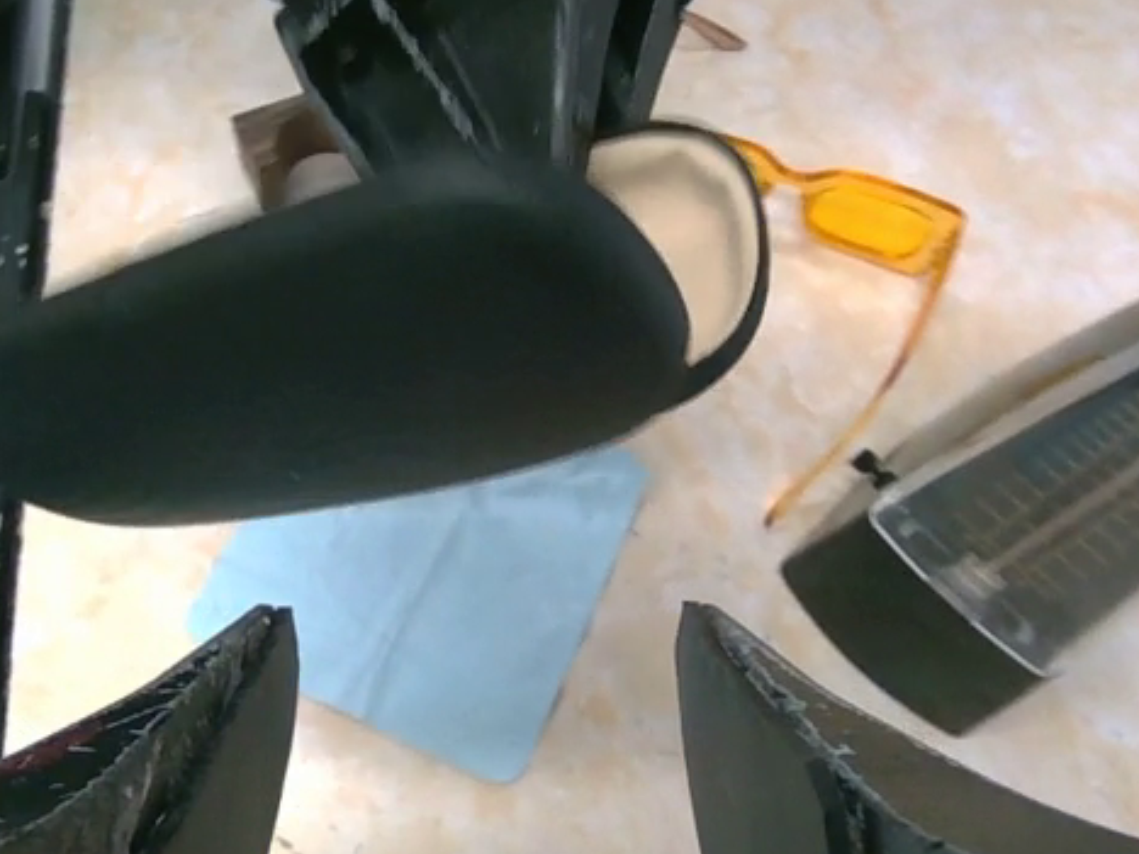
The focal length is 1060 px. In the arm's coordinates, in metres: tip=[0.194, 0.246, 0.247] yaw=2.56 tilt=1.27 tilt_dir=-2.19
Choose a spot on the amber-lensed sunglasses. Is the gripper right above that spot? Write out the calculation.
Amber-lensed sunglasses: at (879, 222)
Where the gripper would land: (415, 807)
Gap right in the picture ≈ 0.189 m
Gap up in the picture ≈ 0.239 m
Picture right, in the arm's axes = (cos(yaw), sin(yaw)) = (cos(2.56), sin(2.56)) = (-0.836, 0.549)
Picture up, in the arm's axes = (-sin(yaw), cos(yaw)) = (-0.549, -0.836)
Move = gap right × picture right + gap up × picture up = 0.189 × (-0.836, 0.549) + 0.239 × (-0.549, -0.836) = (-0.289, -0.096) m
Target = tip + move = (0.194, 0.246) + (-0.289, -0.096) = (-0.095, 0.150) m
Distance to move = √((-0.289)² + (-0.096)²) = 0.305 m
Lined up (within 0.02 m)? 0.305 ≥ 0.02, so no
